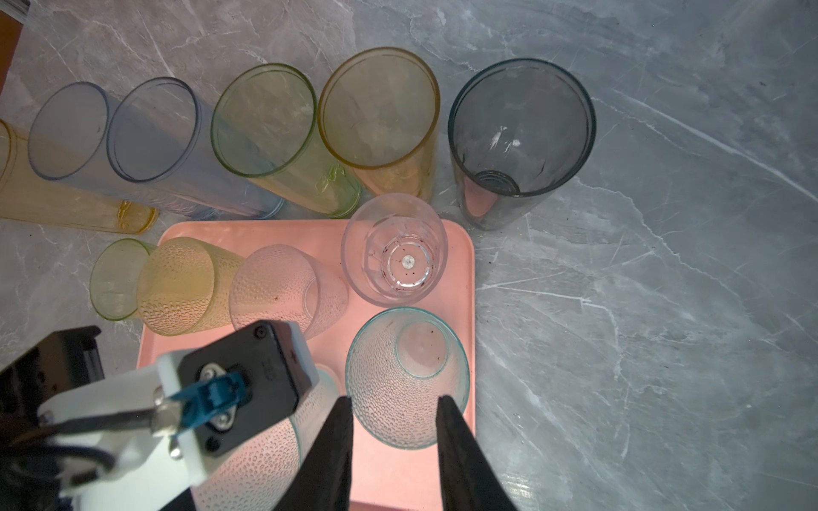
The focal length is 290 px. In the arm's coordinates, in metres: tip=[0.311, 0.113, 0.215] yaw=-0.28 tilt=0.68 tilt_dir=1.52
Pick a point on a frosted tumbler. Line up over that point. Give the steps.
Frosted tumbler: pixel (407, 364)
Spot straight below the gripper: (427, 365)
Gap right in the picture ≈ -0.012 m
Gap up in the picture ≈ 0.000 m
Picture right, in the arm's axes = (cos(yaw), sin(yaw)) = (cos(-0.28), sin(-0.28)) = (0.961, -0.276)
Picture up, in the arm's axes = (-sin(yaw), cos(yaw)) = (0.276, 0.961)
Move = gap right × picture right + gap up × picture up = -0.012 × (0.961, -0.276) + 0.000 × (0.276, 0.961) = (-0.012, 0.003) m
Target = tip + move = (0.311, 0.113) + (-0.012, 0.003) = (0.299, 0.116) m
Length of the move = √((-0.012)² + 0.003²) = 0.012 m
Already lined up (within 0.02 m)? 0.012 < 0.02, so yes
